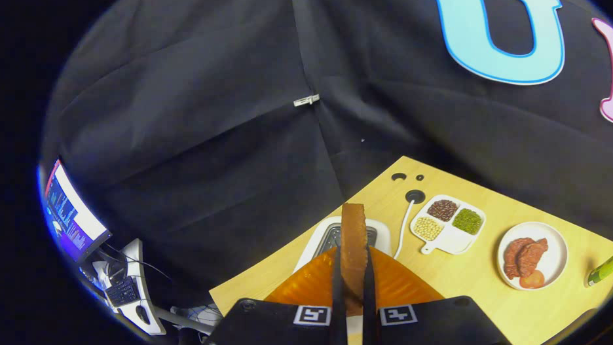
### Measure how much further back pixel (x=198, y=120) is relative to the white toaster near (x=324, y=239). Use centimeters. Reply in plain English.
31.6 centimetres more distance.

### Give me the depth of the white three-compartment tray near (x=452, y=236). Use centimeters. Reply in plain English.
The white three-compartment tray near (x=452, y=236) sits about 36.7 centimetres away.

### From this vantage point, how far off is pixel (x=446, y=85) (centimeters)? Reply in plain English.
Depth: 42.2 centimetres.

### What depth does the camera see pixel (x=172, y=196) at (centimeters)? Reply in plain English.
Around 69.5 centimetres.

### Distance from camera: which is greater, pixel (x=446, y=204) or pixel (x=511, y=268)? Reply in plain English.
It's pixel (x=446, y=204).

